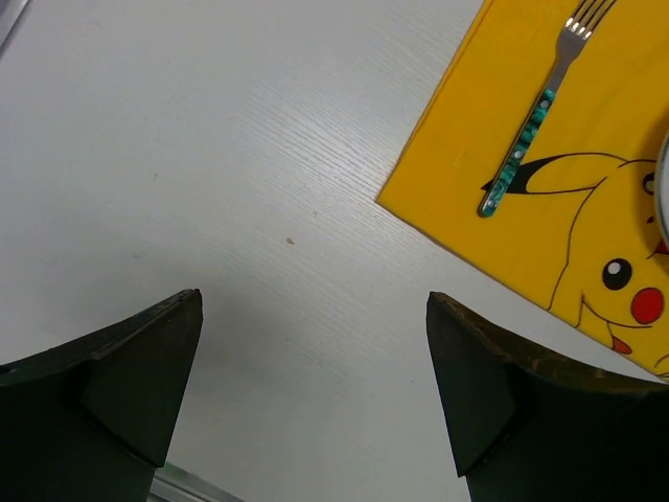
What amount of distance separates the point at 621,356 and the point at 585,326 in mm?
48

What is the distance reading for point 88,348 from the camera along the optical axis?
90 millimetres

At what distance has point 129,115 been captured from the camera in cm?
31.0

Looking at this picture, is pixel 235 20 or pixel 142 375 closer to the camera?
pixel 142 375

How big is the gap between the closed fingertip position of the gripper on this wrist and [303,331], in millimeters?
194

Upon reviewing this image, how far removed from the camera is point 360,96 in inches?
12.90

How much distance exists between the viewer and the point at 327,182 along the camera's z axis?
330mm

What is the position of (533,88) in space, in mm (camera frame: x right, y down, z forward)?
(173, -139, 339)

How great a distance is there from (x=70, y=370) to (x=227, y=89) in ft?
0.93

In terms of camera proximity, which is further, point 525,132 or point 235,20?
point 525,132

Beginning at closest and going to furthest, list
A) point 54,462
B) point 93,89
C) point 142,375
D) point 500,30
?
1. point 54,462
2. point 142,375
3. point 93,89
4. point 500,30

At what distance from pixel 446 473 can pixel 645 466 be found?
0.36 metres

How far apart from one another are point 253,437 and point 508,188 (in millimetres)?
299

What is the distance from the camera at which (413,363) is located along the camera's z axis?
1.150ft

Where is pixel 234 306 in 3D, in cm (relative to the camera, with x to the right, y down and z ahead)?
(-7.4, 4.2, 33.0)

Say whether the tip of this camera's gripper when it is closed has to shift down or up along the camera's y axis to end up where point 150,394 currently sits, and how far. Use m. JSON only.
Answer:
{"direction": "down", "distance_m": 0.020}

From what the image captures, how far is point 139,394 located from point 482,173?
314 millimetres

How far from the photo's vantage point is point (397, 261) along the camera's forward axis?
1.121 feet

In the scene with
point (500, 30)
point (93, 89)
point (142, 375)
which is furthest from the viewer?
point (500, 30)

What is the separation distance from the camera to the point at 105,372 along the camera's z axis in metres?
0.09

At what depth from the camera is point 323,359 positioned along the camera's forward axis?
1.121 feet

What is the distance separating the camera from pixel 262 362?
0.34 metres

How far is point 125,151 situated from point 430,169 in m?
0.24

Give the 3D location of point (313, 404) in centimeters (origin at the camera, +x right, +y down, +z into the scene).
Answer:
(-1.1, 12.5, 34.4)

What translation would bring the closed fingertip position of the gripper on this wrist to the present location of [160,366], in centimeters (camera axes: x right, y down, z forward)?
(-4.1, 1.4, -3.6)

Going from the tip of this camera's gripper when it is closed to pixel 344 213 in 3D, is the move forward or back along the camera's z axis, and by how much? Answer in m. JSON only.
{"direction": "forward", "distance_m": 0.184}

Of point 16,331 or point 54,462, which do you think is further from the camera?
point 16,331
